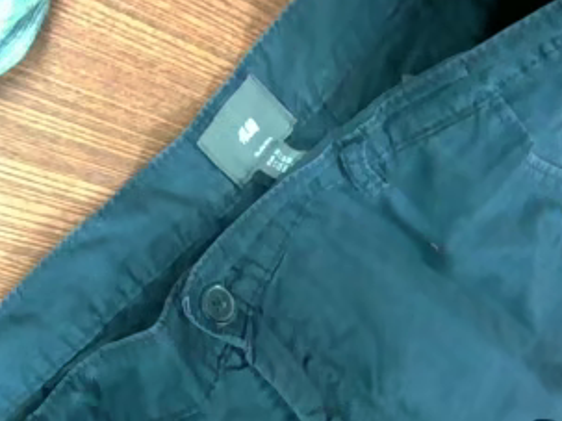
Query: Can you tell if point column 403, row 214 is closer to the camera than point column 8, row 221?
Result: No
Query: How far is point column 32, row 219 from where the picture was taken? Report lengths in millimeters. Just the number.
Result: 231
Query: What's the z-distance of point column 305, row 117 from the camera? Report lengths in millimeters. Just the number.
Result: 271
Query: What is the true 3D distance from point column 403, row 214 to point column 8, row 221? Report lengths in millimeters. Just the number.
Result: 163
Query: Let me know the depth of point column 17, row 420. Report lengths in millimeters. Just the number.
Result: 224
